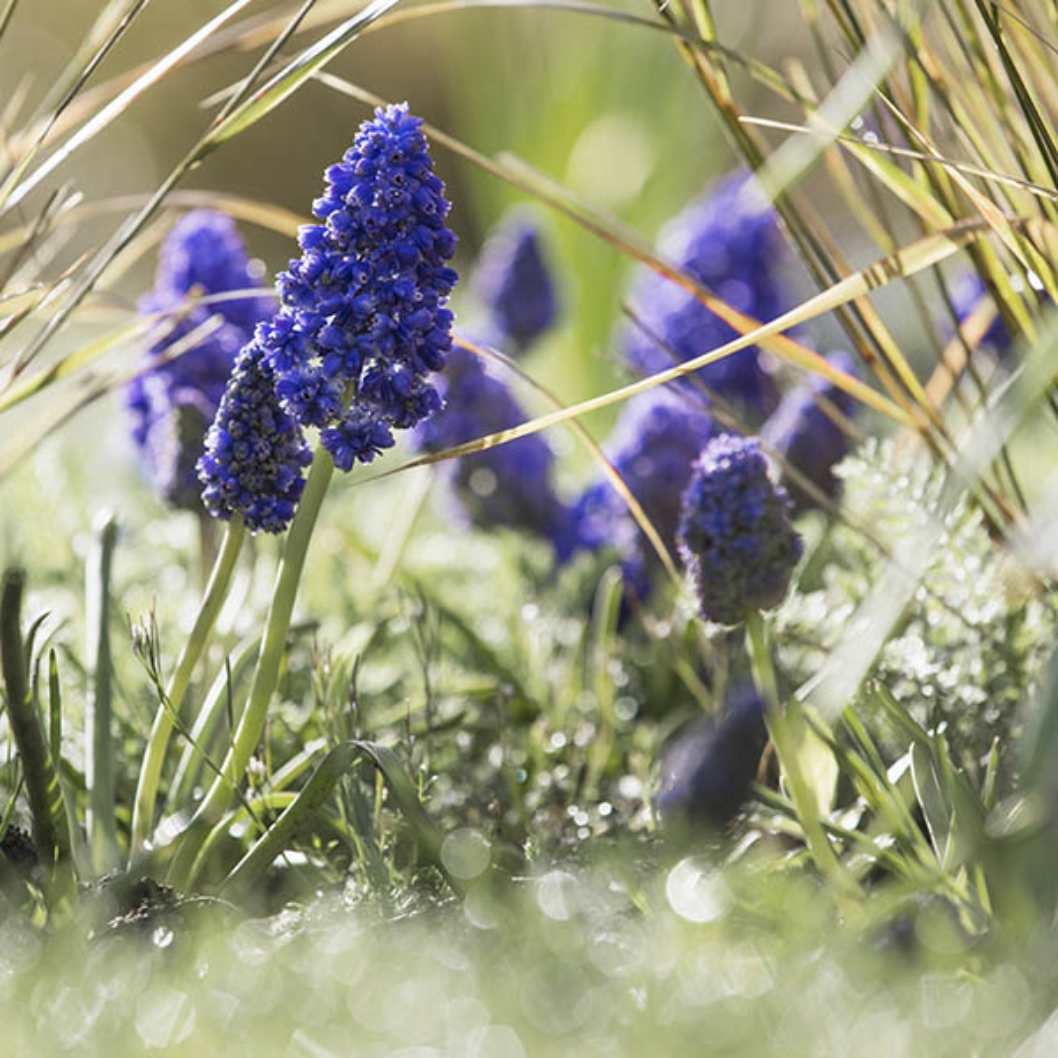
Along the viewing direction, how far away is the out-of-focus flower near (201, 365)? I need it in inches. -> It's about 15.8 in away.
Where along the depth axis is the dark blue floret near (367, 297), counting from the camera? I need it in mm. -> Estimated at 281 mm.
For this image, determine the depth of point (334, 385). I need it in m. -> Estimated at 0.286 m.
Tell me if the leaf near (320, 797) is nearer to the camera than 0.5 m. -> Yes.
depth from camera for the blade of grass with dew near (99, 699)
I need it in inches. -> That's 12.5 in.
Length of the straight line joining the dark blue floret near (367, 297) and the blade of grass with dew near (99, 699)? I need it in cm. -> My estimate is 8.0 cm.
